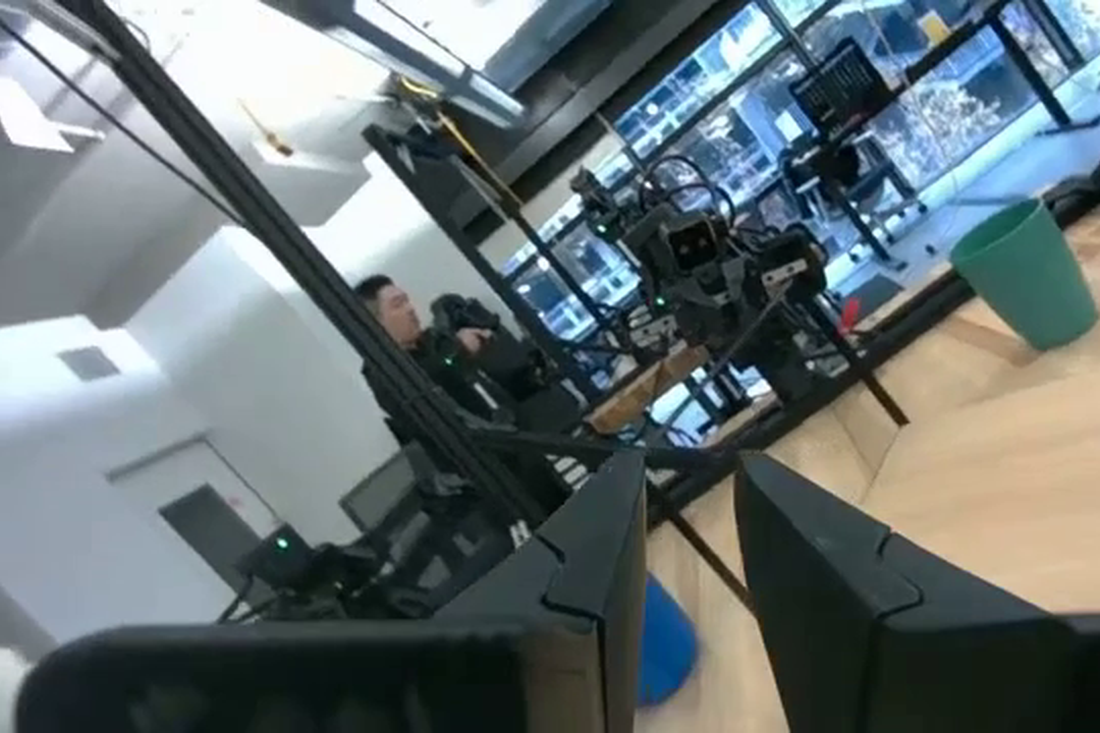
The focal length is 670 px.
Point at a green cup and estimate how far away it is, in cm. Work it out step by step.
Position in the image: (1009, 257)
Edge pixels: (988, 220), (1068, 341)
Apparent size = sqrt((1068 - 988)^2 + (341 - 220)^2) = 145 px
True size: about 11.5 cm
Depth = focal length * true size / apparent size = 670 * 11.5 / 145 = 53.1 cm
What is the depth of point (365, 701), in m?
0.035
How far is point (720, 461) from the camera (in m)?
0.780
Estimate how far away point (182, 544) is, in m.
3.733
